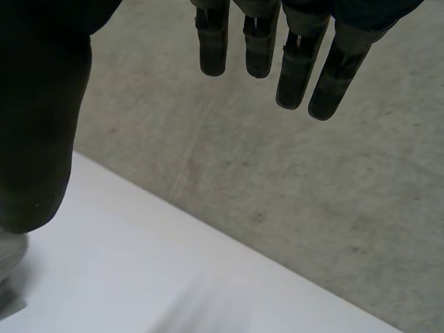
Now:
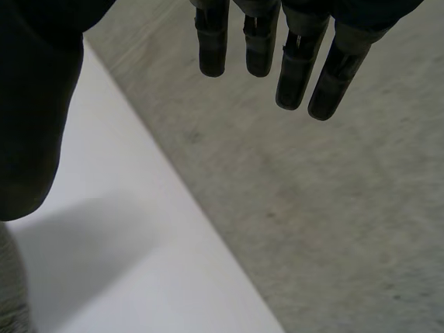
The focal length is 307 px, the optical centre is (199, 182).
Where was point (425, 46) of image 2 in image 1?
[361, 136]
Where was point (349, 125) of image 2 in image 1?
[330, 205]
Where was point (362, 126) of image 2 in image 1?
[341, 204]
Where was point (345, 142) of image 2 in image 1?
[332, 219]
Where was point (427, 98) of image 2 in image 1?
[380, 171]
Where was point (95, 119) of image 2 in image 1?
[137, 273]
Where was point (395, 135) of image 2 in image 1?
[369, 204]
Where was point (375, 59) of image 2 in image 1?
[330, 153]
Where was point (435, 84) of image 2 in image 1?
[381, 160]
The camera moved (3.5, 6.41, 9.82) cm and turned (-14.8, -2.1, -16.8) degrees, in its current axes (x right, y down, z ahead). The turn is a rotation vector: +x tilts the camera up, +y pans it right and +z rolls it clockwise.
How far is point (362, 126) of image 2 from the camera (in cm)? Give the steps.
Same point in image 1: (341, 204)
Lens distortion: small
With the camera's turn undone = (341, 204) rotated by (14.8, 2.1, 16.8) degrees = (353, 168)
Shift in y = 168 - 126 = 42 px
Pixels from centre = 168 - 182 = -14 px
Depth = (focal length * move down - pixels from centre * move ahead) / shift = (307 * 6.41 - (-14) * 9.82) / 42 = (1967.87 - (-137.48)) / 42 = 2105.35 / 42 = 50.1 cm
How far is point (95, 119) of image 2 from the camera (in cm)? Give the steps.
Same point in image 1: (137, 273)
Lens distortion: small
With the camera's turn undone = (137, 273) rotated by (14.8, 2.1, 16.8) degrees = (139, 173)
Shift in y = 173 - 119 = 54 px
Pixels from centre = 173 - 182 = -9 px
Depth = (focal length * move down - pixels from centre * move ahead) / shift = (307 * 6.41 - (-9) * 9.82) / 54 = (1967.87 - (-88.38)) / 54 = 2056.25 / 54 = 38.1 cm
